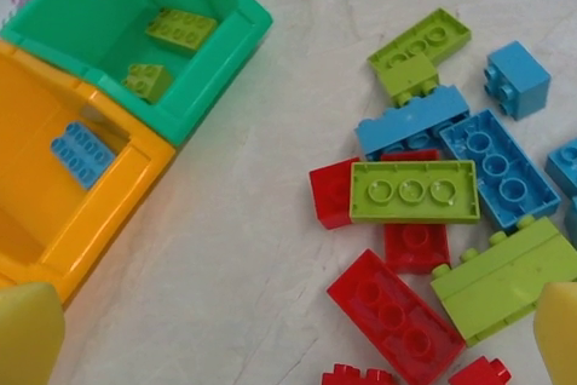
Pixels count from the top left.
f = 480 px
Input: In the camera's view, which direction should the gripper travel to reach the lime brick at (420, 193), right or left?
A. left
B. right
Output: B
Input: Seen from the wrist camera, if the arm fetches the lime brick at (420, 193) and brings it back to the gripper's starting point, is the trip back a move to the left?
A. yes
B. no
Output: A
